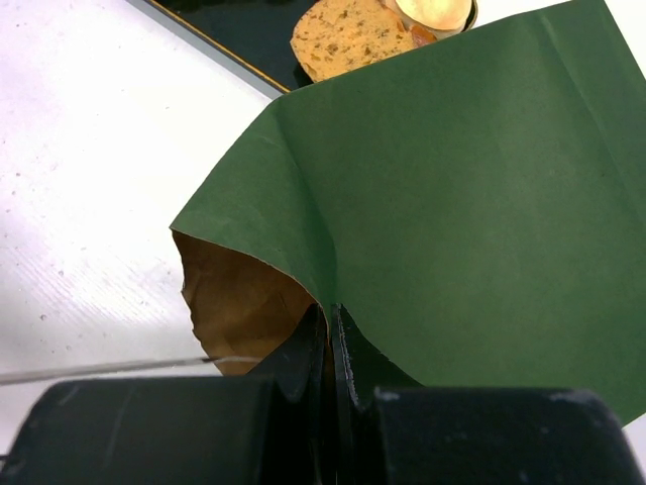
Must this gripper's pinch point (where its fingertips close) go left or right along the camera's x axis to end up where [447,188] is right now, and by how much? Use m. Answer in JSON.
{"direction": "right", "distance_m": 0.052}

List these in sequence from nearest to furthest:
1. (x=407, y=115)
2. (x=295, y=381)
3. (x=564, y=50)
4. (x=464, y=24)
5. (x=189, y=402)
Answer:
1. (x=189, y=402)
2. (x=295, y=381)
3. (x=407, y=115)
4. (x=564, y=50)
5. (x=464, y=24)

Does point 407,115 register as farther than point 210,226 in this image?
Yes

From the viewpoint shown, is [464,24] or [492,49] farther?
[464,24]

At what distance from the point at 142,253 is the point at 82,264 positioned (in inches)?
1.91

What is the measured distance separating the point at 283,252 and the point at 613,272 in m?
0.168

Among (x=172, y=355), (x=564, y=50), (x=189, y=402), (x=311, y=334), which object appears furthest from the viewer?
(x=172, y=355)

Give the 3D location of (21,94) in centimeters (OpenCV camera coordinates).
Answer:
(-27.0, -13.5, 34.3)

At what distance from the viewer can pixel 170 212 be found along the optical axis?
1.068ft

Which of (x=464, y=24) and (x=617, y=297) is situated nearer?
(x=617, y=297)

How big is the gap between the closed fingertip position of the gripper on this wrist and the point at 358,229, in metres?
0.032

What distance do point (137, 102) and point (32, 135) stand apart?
9.2 centimetres

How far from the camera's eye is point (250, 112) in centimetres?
34.6

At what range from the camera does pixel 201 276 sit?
0.462 feet

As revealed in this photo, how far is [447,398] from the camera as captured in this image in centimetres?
3.4

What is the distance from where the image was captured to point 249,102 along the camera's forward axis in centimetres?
34.8

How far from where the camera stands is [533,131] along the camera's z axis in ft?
0.604

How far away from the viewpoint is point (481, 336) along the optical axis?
17.2 cm

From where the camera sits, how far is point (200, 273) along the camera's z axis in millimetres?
140

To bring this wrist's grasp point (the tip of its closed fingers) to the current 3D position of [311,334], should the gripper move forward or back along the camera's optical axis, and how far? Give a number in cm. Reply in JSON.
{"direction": "back", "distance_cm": 3.9}

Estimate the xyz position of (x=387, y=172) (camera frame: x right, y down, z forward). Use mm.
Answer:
(23, -32, 167)

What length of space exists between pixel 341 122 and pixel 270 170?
0.143 ft

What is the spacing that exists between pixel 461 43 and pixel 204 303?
158mm

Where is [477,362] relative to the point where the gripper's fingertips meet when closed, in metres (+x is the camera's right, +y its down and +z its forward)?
(0.065, 0.031, 0.021)

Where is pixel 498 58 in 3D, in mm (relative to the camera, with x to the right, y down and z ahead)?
(77, -88, 181)

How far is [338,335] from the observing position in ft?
0.358

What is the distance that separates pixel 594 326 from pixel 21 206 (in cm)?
41.0
